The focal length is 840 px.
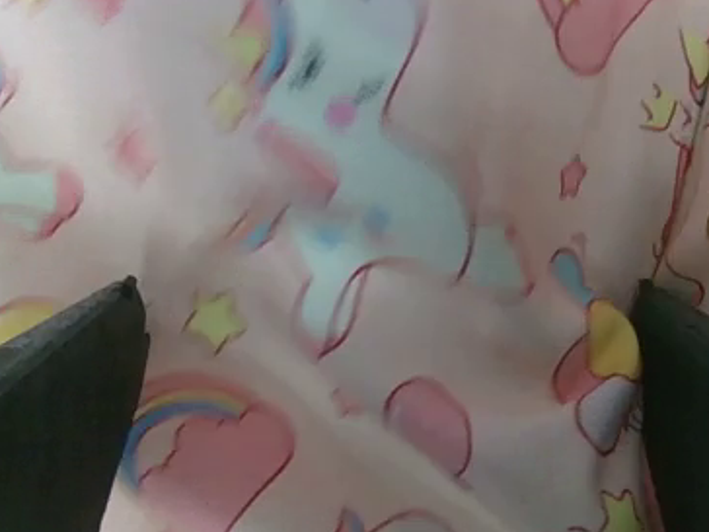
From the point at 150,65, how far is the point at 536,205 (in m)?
0.068

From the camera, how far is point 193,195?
0.478ft

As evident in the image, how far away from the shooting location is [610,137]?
0.124 meters

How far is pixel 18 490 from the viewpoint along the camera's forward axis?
10.2cm

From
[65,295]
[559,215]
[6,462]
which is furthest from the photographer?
[65,295]

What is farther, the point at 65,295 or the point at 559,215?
the point at 65,295

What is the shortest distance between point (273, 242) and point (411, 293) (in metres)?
0.025

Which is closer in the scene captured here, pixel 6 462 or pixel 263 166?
pixel 6 462

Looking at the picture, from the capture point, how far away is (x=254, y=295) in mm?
144

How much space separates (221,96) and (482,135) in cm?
4.4

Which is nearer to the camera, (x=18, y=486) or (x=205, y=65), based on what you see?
(x=18, y=486)

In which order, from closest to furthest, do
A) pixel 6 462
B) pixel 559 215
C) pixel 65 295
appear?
pixel 6 462 → pixel 559 215 → pixel 65 295

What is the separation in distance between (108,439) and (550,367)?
2.73 inches

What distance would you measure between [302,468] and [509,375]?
0.037 m

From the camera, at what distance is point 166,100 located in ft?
0.468

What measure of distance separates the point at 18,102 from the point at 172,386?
5.8cm

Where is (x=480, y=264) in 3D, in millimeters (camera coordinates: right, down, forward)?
(20, 0, 134)

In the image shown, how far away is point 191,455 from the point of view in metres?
0.146

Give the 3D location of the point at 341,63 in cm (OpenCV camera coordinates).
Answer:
(-0.2, -3.2, 13.0)

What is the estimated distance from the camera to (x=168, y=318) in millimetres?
149

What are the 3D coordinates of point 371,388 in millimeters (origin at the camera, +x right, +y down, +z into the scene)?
(3, 19, 137)

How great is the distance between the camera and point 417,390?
0.135 meters

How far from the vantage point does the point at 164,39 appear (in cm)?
14.0
